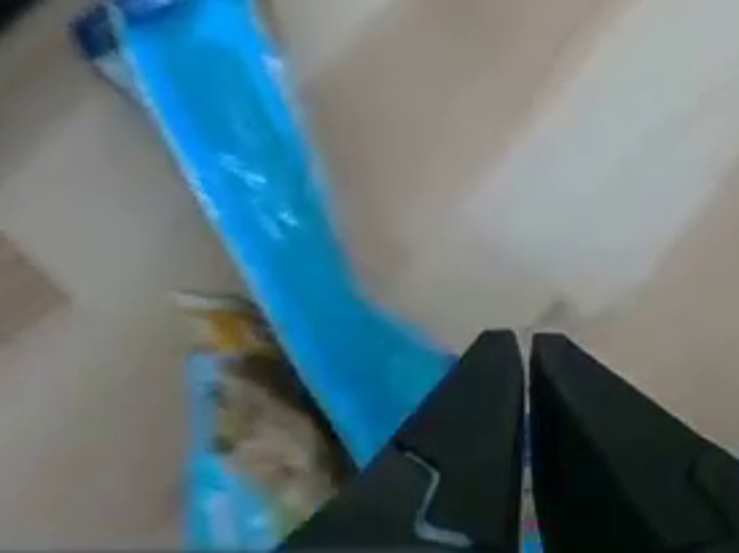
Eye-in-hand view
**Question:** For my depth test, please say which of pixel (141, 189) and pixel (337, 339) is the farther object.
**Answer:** pixel (141, 189)

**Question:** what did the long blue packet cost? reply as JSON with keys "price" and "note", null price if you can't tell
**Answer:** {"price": null, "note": "can't tell the price from the photo"}

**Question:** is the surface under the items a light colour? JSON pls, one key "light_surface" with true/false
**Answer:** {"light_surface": true}

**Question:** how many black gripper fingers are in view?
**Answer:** Two black gripper fingers are in view.

